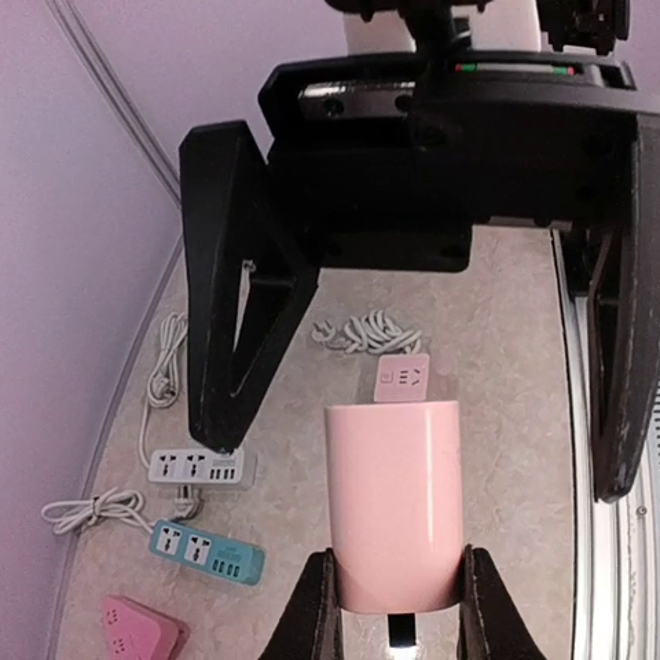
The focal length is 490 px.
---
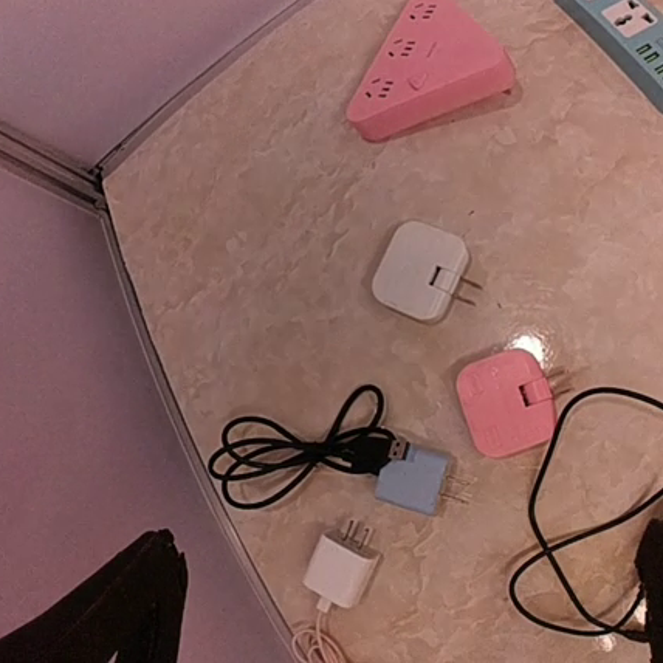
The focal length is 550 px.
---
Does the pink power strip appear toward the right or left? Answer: right
